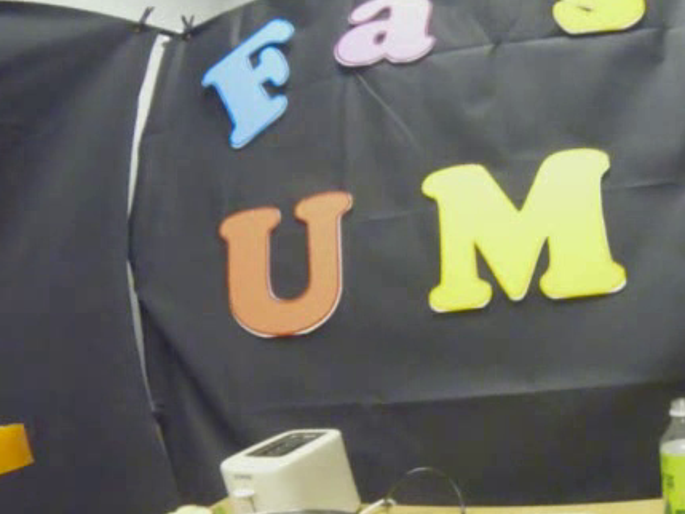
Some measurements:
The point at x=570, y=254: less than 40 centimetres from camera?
no
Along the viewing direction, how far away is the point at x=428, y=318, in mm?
945 millimetres
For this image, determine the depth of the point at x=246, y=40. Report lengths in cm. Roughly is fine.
128 centimetres
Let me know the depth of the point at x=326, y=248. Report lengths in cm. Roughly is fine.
105 centimetres
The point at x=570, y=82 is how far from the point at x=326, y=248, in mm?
609 millimetres
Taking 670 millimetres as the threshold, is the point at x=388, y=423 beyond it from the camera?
yes
